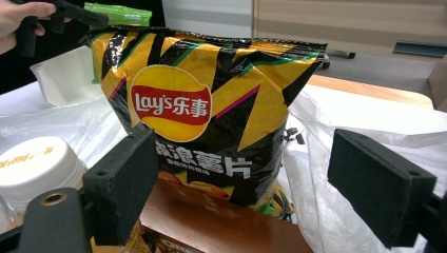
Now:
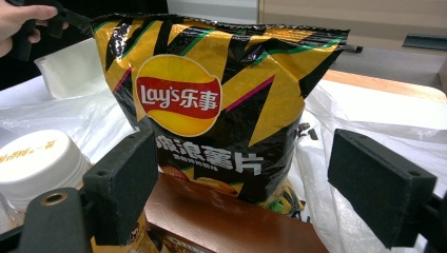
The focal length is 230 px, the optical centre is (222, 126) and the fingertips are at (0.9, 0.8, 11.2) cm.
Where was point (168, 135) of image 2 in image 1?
[161, 140]
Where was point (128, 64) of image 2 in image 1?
[123, 74]
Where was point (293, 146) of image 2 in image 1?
[281, 150]
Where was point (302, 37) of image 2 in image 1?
[284, 50]
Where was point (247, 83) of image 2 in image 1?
[235, 92]
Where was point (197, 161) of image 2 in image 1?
[190, 166]
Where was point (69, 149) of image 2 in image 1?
[66, 154]
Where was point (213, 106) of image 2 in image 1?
[204, 114]
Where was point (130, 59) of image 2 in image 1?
[125, 69]
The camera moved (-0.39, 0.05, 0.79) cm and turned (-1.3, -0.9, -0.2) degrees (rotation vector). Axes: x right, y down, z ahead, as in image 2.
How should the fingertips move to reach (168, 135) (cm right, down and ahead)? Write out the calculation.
Same point in image 1: (161, 140)
Lens distortion: small
With the camera's turn undone = (161, 140) rotated by (1.3, 0.9, 0.2) degrees = (165, 135)
Shift in x = 165 - 168 = -3 px, too small to triangulate
Estimated depth: about 16.9 cm
Right of the camera = (x - centre x) * depth / focal length = (168 - 222) * 16.9 / 230 = -4.0 cm
Down from the camera = (y - centre y) * depth / focal length = (135 - 126) * 16.9 / 230 = 0.7 cm
Offset = (right, down, depth) - fingertips = (-4.0, 0.7, 16.9) - (0.9, 0.8, 11.2) = (-4.9, -0.1, 5.7) cm
Is that point where the fingertips would close? no
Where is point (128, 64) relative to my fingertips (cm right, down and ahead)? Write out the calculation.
Same point in image 1: (123, 74)
Lens distortion: small
With the camera's turn undone = (123, 74) rotated by (1.3, 0.9, 0.2) degrees = (127, 69)
Shift in y = 69 - 64 = 5 px, too small to triangulate
Estimated depth: about 14.5 cm
Right of the camera = (x - centre x) * depth / focal length = (128 - 222) * 14.5 / 230 = -5.9 cm
Down from the camera = (y - centre y) * depth / focal length = (64 - 126) * 14.5 / 230 = -3.9 cm
Offset = (right, down, depth) - fingertips = (-5.9, -3.9, 14.5) - (0.9, 0.8, 11.2) = (-6.8, -4.7, 3.3) cm
Is that point where the fingertips would close? no
